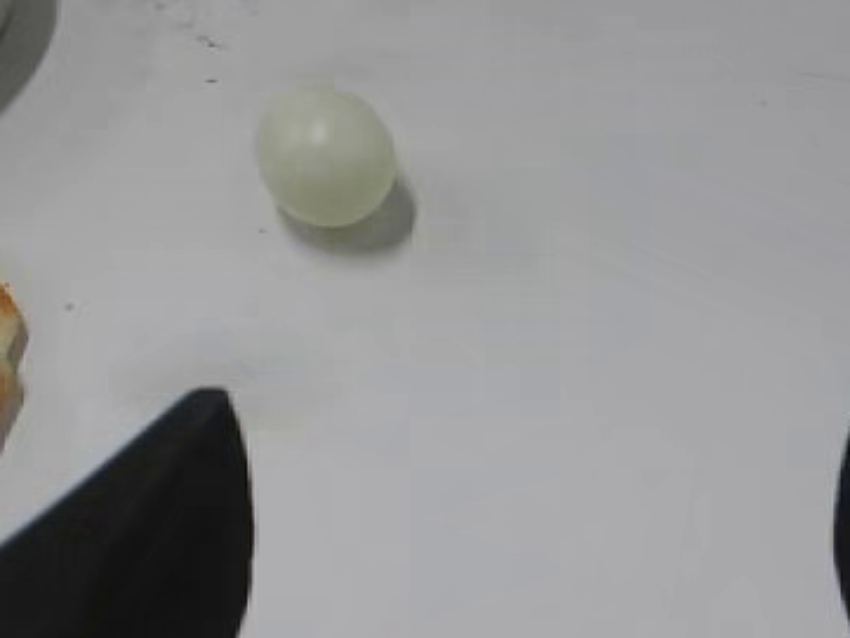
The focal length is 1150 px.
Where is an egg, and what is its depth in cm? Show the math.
Pixel: (328, 163)
Edges: (327, 85), (327, 227)
Size in the image = 227 - 85 = 142 px
Real size ≈ 4.8 cm
Depth = focal length × real size / size in the image = 1150 × 4.8 / 142 = 38.9 cm
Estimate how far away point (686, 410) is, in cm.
37.9
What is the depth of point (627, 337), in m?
0.40
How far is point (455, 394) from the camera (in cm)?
38.0
